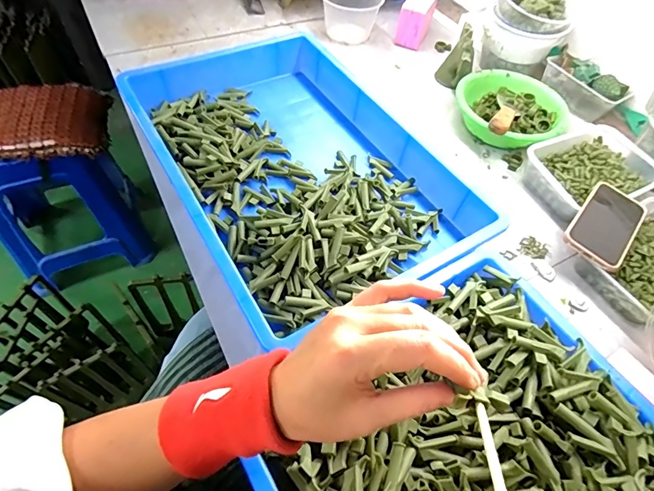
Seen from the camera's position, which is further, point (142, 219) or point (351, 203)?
point (142, 219)

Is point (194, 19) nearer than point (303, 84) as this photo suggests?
No

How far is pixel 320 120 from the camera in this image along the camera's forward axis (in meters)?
0.744

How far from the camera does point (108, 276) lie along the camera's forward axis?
4.468ft

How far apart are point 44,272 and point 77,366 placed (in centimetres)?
54.9

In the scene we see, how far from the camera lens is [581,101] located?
2.655 feet

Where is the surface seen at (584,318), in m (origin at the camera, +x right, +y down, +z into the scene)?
(0.358, 0.101, 0.545)

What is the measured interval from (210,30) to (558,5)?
74.8 centimetres

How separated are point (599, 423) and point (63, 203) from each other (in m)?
1.687

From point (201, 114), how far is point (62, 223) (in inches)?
44.39

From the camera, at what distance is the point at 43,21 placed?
5.039 ft

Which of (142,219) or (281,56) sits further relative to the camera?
(142,219)

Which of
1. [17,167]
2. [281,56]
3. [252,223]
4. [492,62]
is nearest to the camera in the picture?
[252,223]

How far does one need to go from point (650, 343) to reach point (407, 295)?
41.9 centimetres

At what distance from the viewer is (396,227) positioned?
583 mm

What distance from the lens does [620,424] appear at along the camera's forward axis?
364 mm

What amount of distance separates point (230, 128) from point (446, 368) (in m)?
0.573

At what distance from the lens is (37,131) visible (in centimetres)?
99.2

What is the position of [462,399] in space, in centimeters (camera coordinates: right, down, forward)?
(7.6, 8.6, 21.9)

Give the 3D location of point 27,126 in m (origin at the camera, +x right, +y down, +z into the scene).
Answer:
(-0.754, -0.298, 0.987)

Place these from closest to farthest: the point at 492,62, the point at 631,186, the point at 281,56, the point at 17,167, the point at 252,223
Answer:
1. the point at 252,223
2. the point at 631,186
3. the point at 281,56
4. the point at 492,62
5. the point at 17,167

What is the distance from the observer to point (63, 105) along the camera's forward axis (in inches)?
40.92

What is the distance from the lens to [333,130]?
730 millimetres
